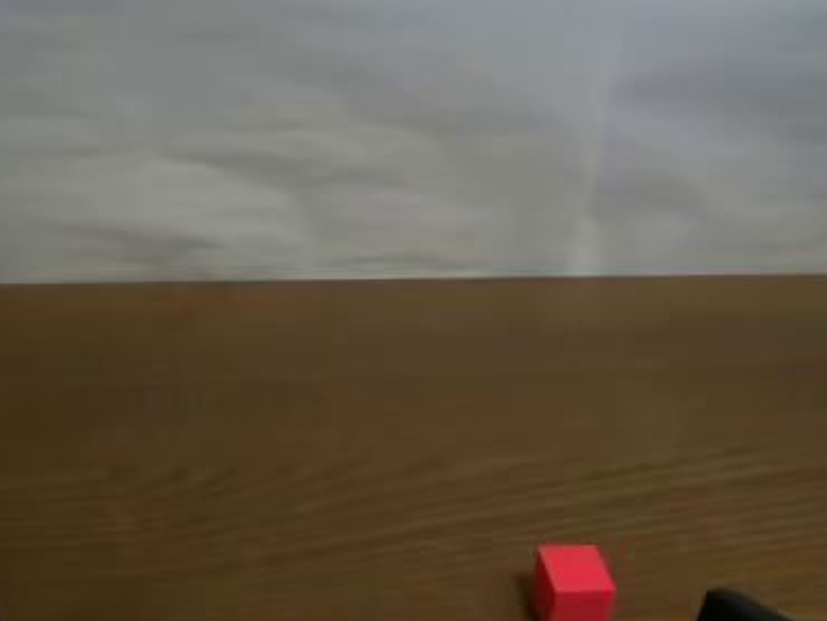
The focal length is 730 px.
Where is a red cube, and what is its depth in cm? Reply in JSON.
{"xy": [575, 590], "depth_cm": 30.2}
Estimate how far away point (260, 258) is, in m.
0.640
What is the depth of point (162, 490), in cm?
39.1
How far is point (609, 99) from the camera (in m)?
0.590
